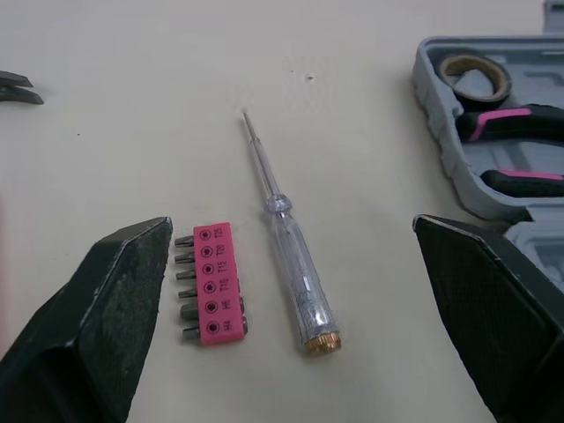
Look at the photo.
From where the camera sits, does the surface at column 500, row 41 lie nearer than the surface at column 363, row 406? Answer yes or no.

No

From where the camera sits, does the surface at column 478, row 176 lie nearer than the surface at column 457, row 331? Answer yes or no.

No

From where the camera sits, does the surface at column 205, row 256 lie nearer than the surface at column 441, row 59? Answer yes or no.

Yes

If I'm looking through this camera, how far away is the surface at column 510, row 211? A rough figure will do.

14 centimetres

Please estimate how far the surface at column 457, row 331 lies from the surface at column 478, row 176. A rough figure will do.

9 centimetres

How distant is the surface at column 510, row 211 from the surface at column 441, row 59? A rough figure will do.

10 centimetres

